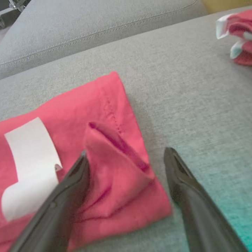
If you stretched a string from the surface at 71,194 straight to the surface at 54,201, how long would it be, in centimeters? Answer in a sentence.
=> The distance separating the surface at 71,194 and the surface at 54,201 is roughly 0.8 cm.
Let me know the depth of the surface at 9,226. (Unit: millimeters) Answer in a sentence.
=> Along the camera's viewing axis, the surface at 9,226 is 77 mm out.
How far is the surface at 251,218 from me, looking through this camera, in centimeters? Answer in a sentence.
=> The z-distance from the camera to the surface at 251,218 is 7.1 cm.
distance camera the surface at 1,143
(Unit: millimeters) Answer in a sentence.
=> The surface at 1,143 lies at roughly 107 mm from the camera.
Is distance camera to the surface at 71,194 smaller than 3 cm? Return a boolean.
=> False
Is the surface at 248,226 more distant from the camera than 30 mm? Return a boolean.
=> True
